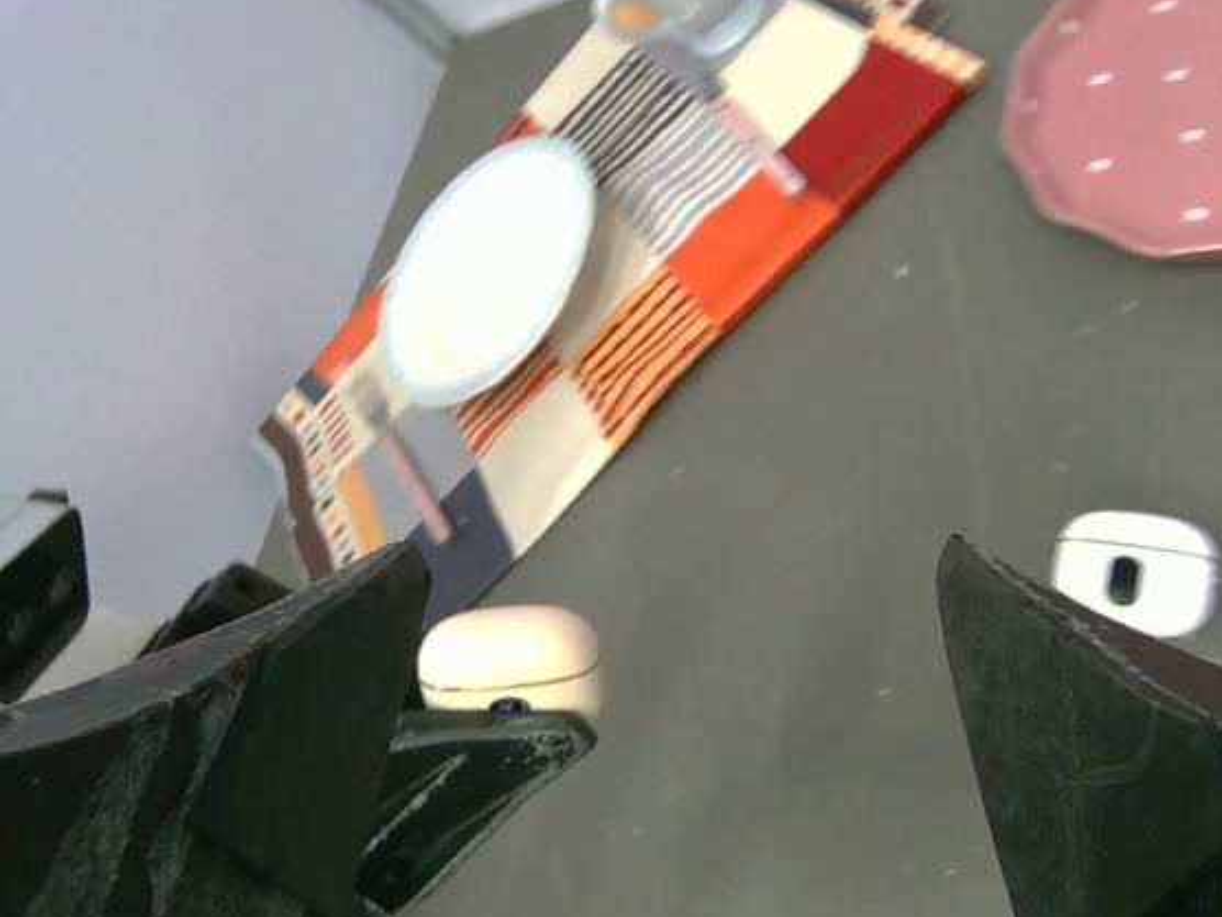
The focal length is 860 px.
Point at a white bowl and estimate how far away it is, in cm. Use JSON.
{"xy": [486, 271], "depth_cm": 62.4}
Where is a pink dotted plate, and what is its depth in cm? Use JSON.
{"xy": [1209, 95], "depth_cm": 37.6}
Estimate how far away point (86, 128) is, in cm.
63.3
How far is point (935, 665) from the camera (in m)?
0.363
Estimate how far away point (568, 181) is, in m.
0.575
